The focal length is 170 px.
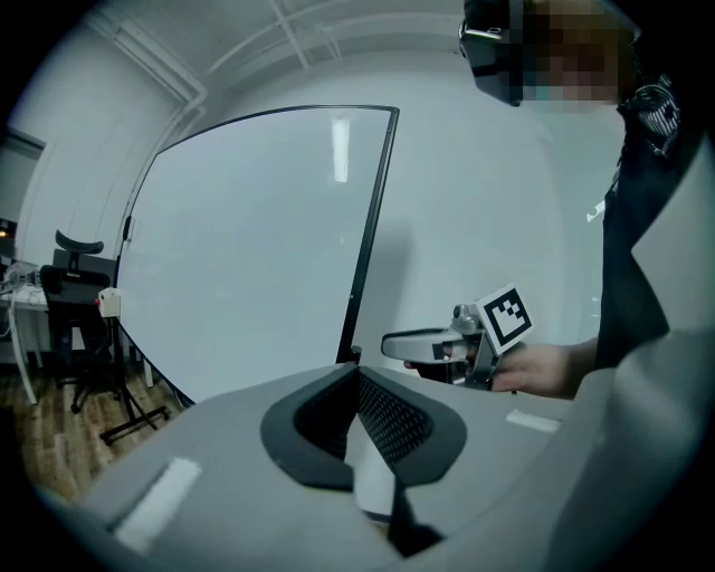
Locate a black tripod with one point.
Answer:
(130, 408)

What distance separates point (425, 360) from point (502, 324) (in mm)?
95

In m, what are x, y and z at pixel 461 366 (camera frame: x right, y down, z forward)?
(0.124, 0.100, 0.174)

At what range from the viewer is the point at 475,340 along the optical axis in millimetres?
164

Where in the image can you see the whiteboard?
[246,246]

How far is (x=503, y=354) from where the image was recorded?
0.15 m

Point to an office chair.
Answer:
[69, 279]

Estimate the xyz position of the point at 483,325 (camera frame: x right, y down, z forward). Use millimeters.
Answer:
(133, 44, 155)

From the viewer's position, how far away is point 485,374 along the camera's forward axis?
0.492ft

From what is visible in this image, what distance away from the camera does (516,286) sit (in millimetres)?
158

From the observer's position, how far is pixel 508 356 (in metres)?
0.15

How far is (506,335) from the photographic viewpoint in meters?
0.14

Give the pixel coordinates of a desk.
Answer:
(18, 308)

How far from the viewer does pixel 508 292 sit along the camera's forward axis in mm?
157

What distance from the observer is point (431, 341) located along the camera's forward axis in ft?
0.59
